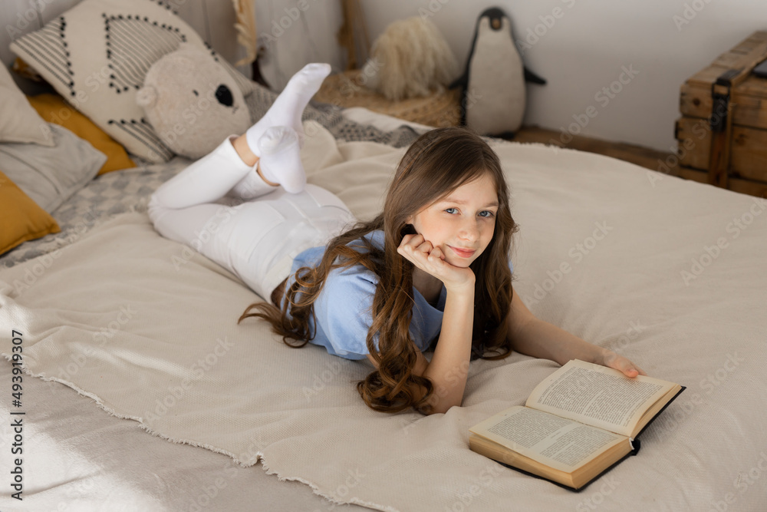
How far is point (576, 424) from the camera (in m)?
0.959
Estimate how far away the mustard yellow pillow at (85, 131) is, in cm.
202.5
